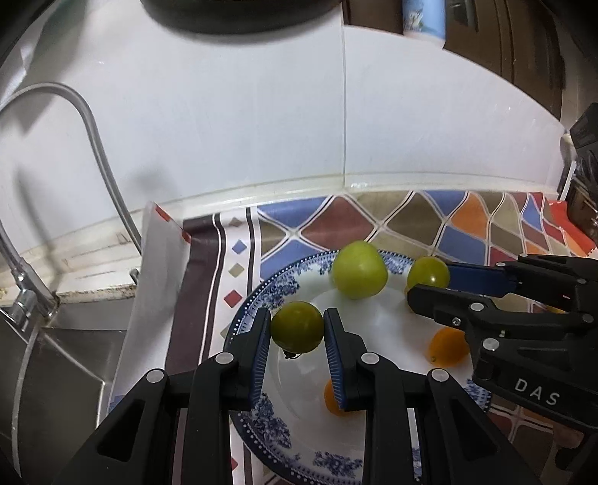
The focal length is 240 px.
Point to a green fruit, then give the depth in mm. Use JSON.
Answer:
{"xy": [297, 327], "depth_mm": 104}

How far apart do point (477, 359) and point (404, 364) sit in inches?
4.03

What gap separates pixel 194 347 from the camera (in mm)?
170

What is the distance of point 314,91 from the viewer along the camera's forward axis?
208 millimetres

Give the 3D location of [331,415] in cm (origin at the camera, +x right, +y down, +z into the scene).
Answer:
(2.2, 11.3, 12.2)

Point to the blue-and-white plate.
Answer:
[261, 301]

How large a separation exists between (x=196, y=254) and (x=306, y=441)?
0.732ft

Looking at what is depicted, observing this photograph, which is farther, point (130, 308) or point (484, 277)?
point (130, 308)

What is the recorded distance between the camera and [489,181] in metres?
0.30

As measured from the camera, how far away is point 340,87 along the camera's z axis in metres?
0.21

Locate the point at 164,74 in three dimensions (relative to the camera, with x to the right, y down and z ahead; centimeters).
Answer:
(-13.6, -17.5, 16.4)

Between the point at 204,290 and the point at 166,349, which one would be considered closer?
the point at 166,349

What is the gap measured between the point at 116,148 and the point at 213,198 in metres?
0.14

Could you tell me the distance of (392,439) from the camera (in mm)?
39

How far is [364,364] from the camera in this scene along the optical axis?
0.230 ft

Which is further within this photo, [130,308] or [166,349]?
[130,308]

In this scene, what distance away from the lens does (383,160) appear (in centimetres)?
27.0

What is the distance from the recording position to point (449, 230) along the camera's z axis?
10.98 inches

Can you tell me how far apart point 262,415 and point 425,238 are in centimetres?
26.2
